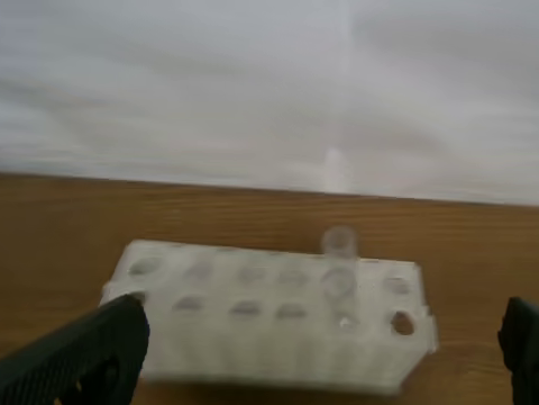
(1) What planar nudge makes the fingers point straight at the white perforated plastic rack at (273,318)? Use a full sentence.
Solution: The alignment correction needed for the white perforated plastic rack in the tool frame is 3.0 centimeters to the left and 8.0 centimeters down.
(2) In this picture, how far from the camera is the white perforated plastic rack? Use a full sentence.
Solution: The white perforated plastic rack sits 20.7 centimeters from the camera.
